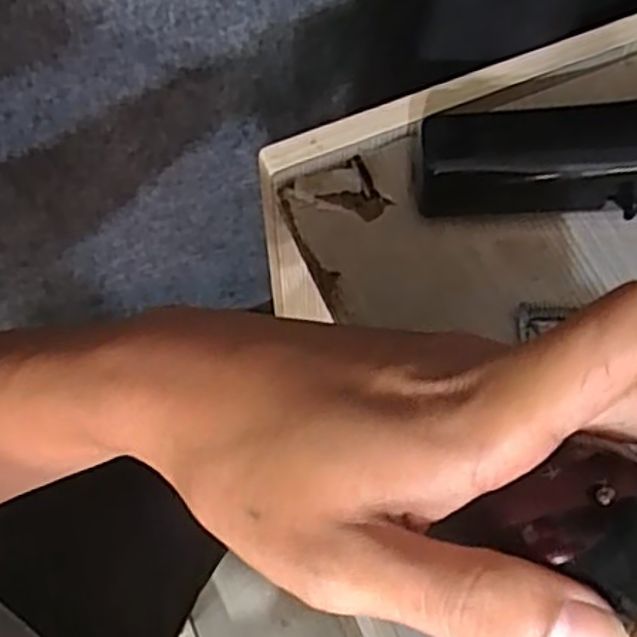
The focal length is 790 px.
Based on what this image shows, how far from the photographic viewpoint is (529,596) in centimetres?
16.7

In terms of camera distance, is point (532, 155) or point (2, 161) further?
point (2, 161)

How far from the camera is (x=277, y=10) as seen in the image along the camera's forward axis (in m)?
0.545

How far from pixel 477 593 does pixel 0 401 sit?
166mm

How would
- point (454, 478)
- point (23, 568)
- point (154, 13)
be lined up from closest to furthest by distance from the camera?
point (454, 478)
point (154, 13)
point (23, 568)

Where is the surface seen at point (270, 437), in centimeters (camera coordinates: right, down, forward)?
(-1.2, 2.9, 19.2)

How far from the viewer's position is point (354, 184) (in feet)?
1.111

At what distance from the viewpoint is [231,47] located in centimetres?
55.2

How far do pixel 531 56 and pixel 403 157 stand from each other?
7.0cm

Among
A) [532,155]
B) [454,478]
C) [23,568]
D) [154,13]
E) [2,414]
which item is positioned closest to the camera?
[454,478]

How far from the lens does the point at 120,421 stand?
0.222 meters

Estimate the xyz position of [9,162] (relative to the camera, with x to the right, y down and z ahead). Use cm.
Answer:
(-20.8, -10.3, 54.9)

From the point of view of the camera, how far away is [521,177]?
0.307 m

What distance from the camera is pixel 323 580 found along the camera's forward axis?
0.594ft

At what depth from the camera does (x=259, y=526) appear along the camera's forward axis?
192mm

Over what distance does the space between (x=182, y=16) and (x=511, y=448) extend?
1.383 feet

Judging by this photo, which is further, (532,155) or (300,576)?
(532,155)

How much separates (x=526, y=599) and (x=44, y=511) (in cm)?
50.0

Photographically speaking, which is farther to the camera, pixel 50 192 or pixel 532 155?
pixel 50 192

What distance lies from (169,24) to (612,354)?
0.422 meters

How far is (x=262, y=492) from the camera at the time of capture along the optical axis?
0.629ft

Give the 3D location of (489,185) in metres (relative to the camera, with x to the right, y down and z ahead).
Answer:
(0.066, -0.050, 0.310)

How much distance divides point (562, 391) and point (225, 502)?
87 millimetres
